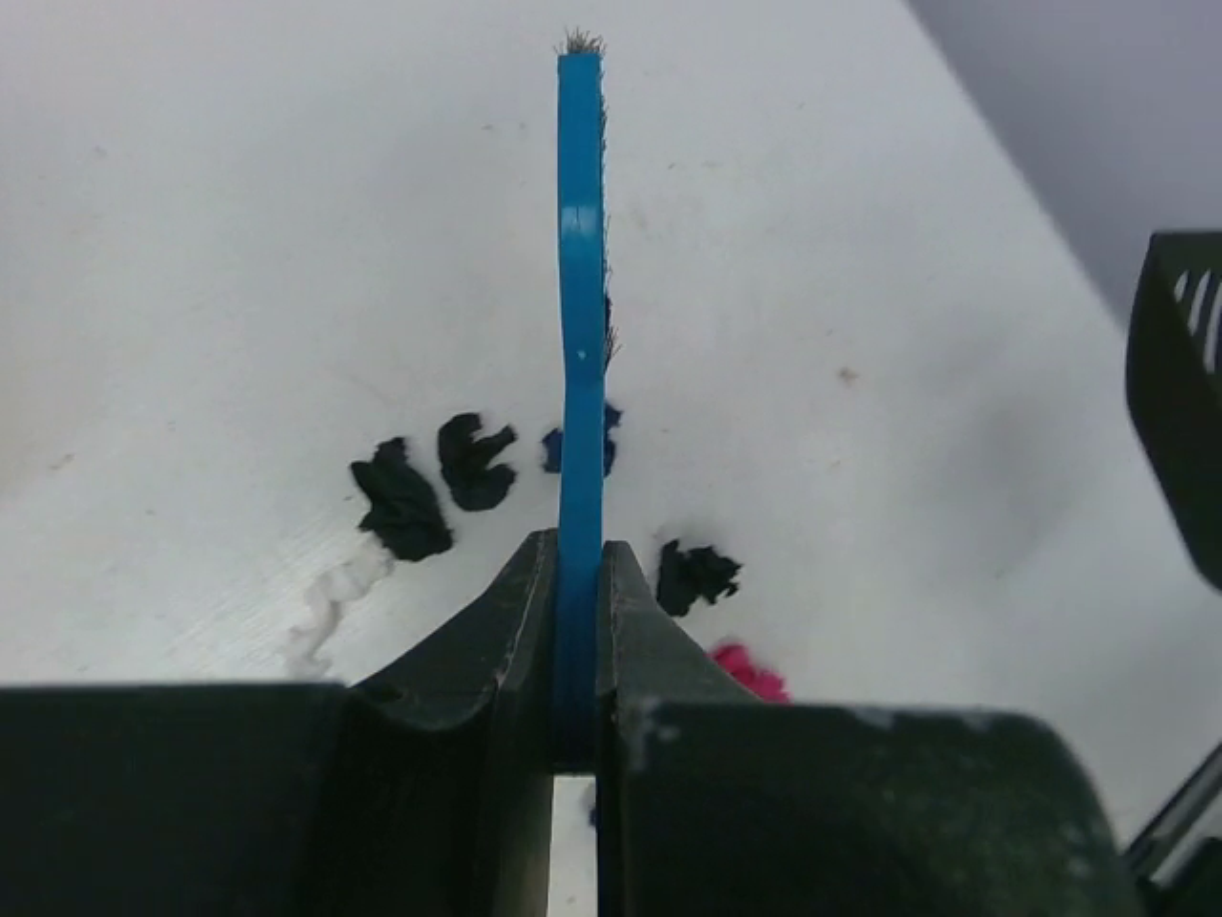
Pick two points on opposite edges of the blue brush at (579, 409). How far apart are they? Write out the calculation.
Actual size ≈ 12.9 cm
Opposite edges: (574, 773), (585, 49)
Size in pixels = sqrt((585 - 574)^2 + (773 - 49)^2) = 724 px
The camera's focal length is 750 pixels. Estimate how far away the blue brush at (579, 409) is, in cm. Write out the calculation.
Depth = focal length * actual size / size in pixels = 750 * 12.9 / 724 = 13.4 cm
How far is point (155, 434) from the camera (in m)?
0.332
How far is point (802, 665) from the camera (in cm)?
39.1
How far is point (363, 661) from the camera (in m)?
0.343
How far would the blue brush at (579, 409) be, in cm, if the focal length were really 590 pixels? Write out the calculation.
Depth = focal length * actual size / size in pixels = 590 * 12.9 / 724 = 10.5 cm
